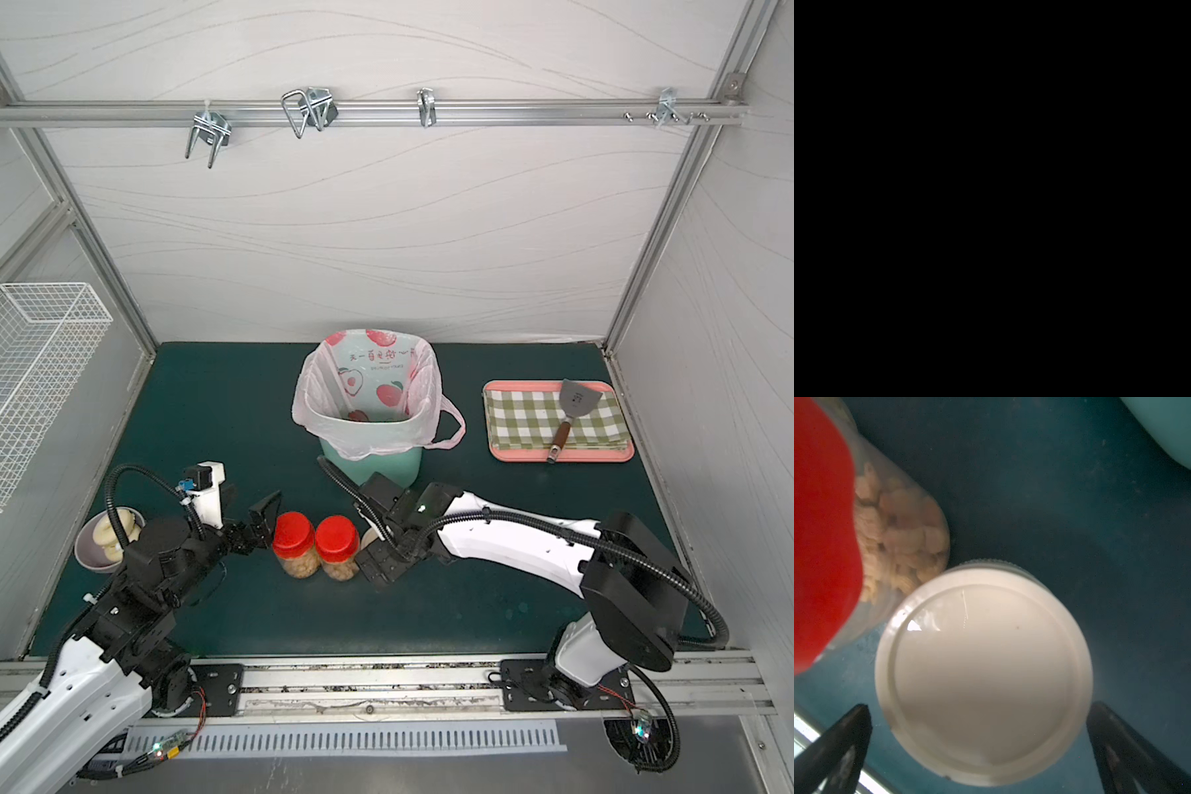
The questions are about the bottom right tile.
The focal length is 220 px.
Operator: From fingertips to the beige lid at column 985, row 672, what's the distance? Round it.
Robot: ~3 cm.
